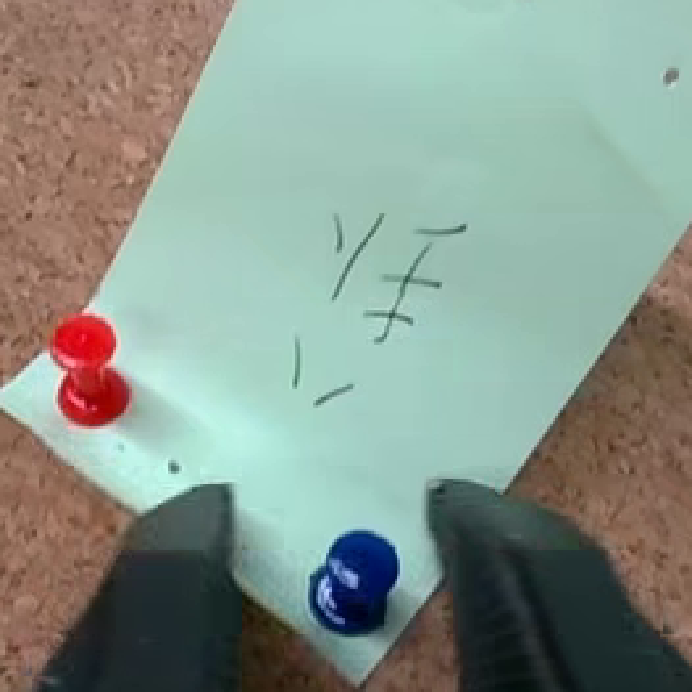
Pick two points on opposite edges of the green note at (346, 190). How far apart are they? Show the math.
Physical span ≈ 5.0 cm
Endpoints: (198, 87), (593, 362)
Span in pixels = √((593 - 198)² + (362 - 87)²) = 481 px
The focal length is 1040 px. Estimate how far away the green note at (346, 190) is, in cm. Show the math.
Distance = focal length · physical span / span in pixels = 1040 · 5.0 / 481 = 10.8 cm
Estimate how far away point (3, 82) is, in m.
0.14
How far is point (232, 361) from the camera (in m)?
0.12
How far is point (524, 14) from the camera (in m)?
0.10
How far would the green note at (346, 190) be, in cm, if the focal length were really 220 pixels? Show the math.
Distance = focal length · physical span / span in pixels = 220 · 5.0 / 481 = 2.3 cm
